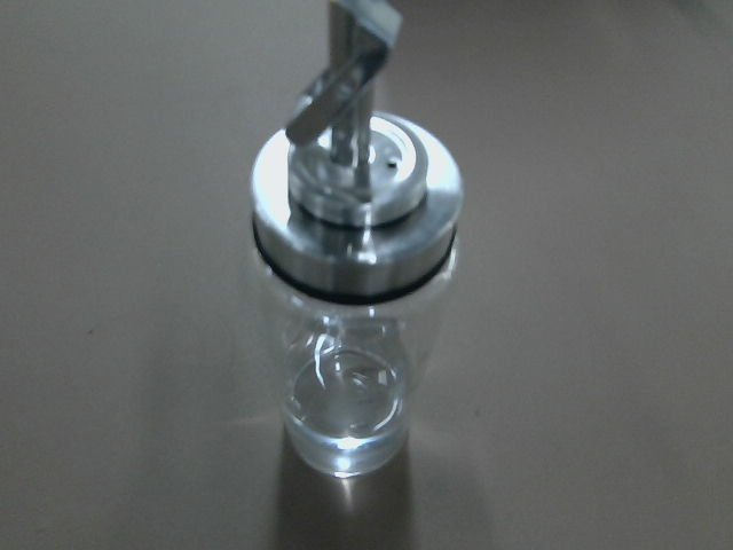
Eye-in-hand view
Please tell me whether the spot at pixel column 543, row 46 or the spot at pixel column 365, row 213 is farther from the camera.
the spot at pixel column 543, row 46
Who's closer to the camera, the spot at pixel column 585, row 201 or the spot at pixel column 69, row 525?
the spot at pixel column 69, row 525
